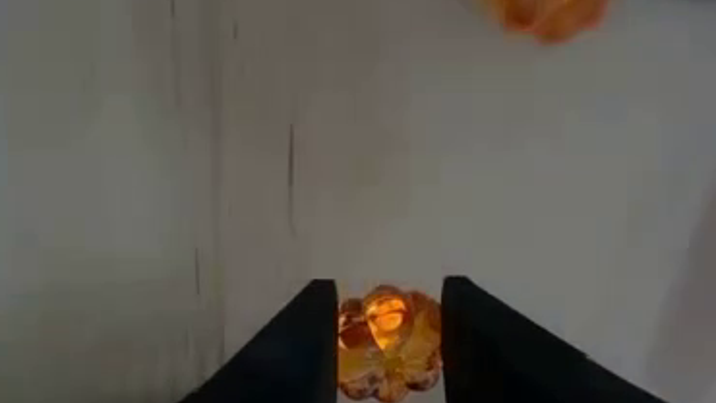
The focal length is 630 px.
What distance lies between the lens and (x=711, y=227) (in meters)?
0.150

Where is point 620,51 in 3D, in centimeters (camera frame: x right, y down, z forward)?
(5.1, -2.9, 12.4)

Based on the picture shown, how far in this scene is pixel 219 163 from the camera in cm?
12.2

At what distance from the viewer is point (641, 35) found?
12.3cm

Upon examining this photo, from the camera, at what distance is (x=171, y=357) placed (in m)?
0.144

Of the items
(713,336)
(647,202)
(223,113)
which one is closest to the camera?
(223,113)

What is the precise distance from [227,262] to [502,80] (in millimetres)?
67

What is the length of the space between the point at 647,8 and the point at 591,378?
80 mm

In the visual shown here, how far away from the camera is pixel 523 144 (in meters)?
0.131

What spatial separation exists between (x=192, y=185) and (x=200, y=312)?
0.032 metres

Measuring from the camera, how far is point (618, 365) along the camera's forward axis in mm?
169

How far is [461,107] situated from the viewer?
0.124 metres

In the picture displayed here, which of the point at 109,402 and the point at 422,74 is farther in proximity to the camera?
the point at 109,402

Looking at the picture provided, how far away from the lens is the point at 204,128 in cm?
11.8

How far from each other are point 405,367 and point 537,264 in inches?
2.26

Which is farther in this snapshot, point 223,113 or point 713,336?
point 713,336

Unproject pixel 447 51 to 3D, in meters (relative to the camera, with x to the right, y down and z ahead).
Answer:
(0.017, -0.028, 0.118)

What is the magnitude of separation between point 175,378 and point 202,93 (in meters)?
0.071

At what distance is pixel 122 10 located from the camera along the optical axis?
4.15 inches

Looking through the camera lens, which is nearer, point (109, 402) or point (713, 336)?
point (109, 402)

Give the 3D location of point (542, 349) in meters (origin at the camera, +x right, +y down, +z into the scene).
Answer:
(0.023, 0.018, 0.079)

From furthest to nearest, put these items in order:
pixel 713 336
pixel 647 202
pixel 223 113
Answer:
pixel 713 336 → pixel 647 202 → pixel 223 113
